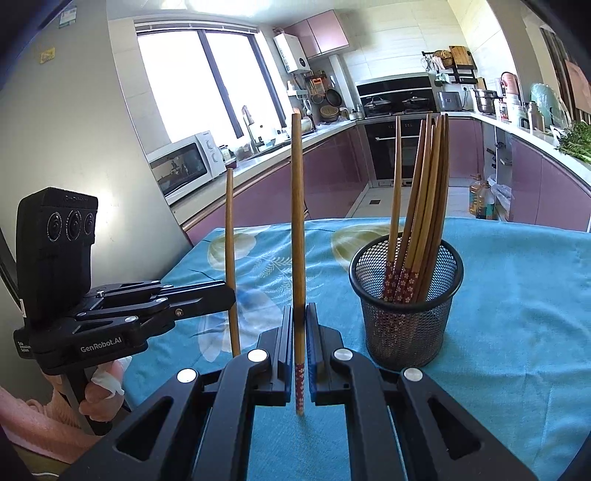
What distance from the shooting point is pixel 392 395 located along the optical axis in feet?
0.207

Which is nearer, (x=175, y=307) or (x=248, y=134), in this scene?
(x=175, y=307)

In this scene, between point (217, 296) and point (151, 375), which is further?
point (151, 375)

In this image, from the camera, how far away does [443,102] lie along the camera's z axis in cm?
149.9

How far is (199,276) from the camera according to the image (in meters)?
0.436

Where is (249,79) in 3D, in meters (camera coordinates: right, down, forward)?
(-0.470, -1.755, 1.723)

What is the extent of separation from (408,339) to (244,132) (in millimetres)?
1998

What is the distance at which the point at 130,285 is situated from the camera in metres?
0.153

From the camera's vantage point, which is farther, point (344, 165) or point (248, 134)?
point (344, 165)

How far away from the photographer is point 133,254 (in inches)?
18.35

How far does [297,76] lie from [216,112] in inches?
48.82

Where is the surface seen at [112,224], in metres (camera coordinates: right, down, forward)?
(-0.447, -0.076, 0.411)

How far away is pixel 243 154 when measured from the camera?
1.496 m

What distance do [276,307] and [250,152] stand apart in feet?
4.998

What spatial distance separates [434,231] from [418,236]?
0.015 meters

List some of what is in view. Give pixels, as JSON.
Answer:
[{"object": "mesh holder", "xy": [406, 315]}]

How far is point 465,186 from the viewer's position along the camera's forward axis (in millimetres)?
1798

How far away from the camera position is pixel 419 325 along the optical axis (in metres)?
0.135
